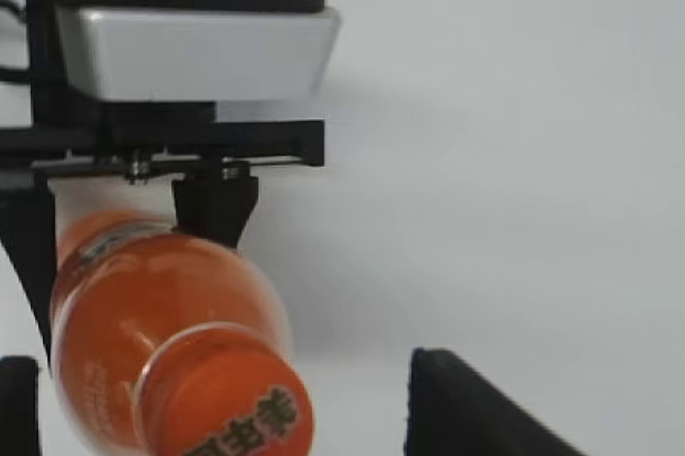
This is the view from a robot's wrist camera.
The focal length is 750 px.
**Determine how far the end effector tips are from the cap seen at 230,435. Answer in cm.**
0.8 centimetres

